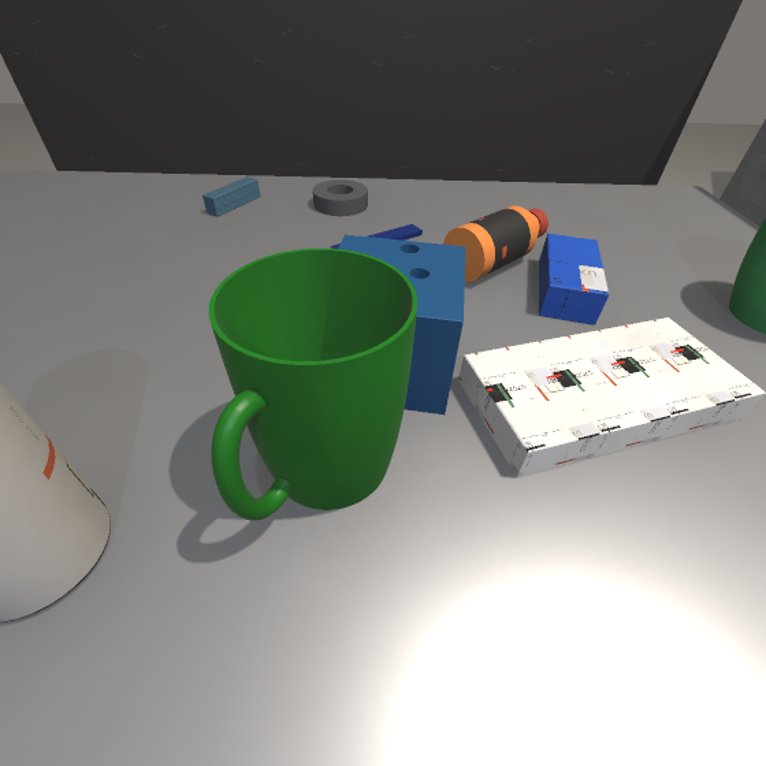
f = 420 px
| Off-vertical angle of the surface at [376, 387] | 1 degree |
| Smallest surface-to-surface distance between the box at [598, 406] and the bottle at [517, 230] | 107 mm |
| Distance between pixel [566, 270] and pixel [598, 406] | 159 mm |
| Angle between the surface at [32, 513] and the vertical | 0 degrees |
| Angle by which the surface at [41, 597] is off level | 90 degrees |
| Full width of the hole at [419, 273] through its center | 13 mm |
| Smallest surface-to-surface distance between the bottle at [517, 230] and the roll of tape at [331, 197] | 153 mm |
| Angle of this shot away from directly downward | 45 degrees |
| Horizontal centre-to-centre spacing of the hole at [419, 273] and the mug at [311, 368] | 101 mm |
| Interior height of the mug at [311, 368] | 109 mm |
